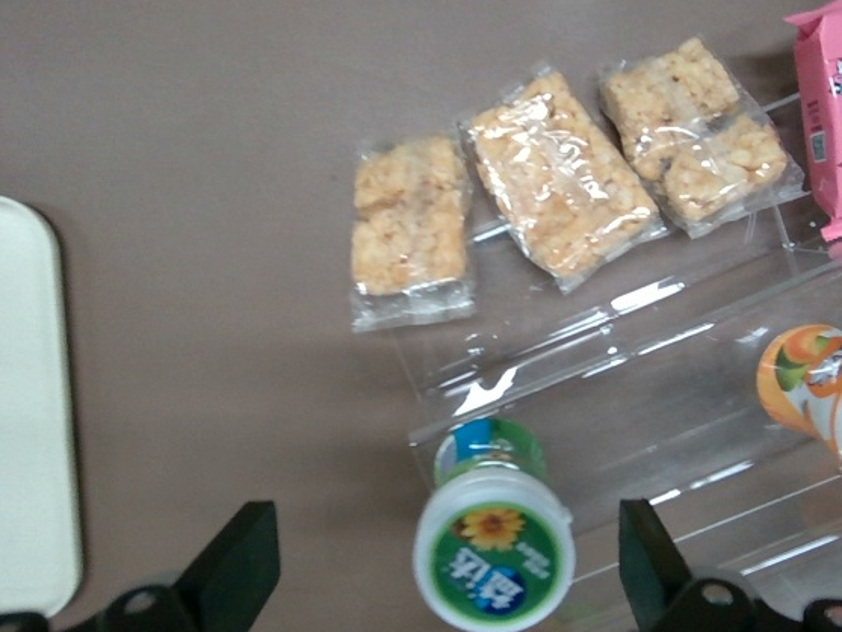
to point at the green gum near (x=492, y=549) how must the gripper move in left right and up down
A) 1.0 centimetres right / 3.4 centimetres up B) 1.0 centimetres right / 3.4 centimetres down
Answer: B)
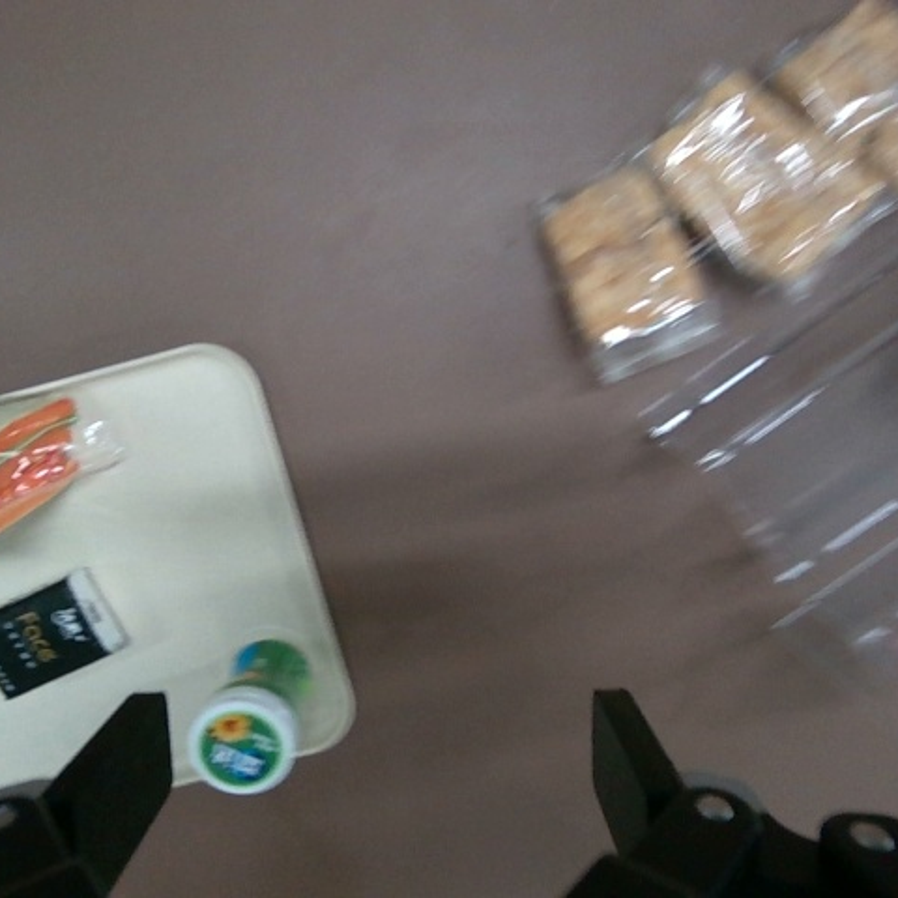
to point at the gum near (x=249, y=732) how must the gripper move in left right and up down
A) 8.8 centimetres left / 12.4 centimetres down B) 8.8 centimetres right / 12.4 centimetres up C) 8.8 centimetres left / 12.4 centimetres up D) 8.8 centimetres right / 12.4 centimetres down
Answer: A)
